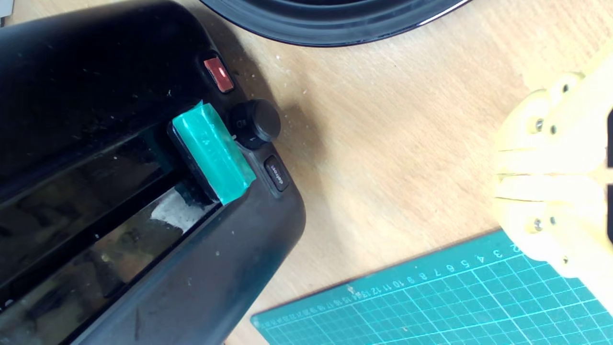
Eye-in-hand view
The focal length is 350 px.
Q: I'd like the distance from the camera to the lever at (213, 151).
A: ~22.2 cm
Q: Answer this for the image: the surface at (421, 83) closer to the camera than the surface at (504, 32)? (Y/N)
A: N
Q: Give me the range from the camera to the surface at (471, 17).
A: ~22.4 cm
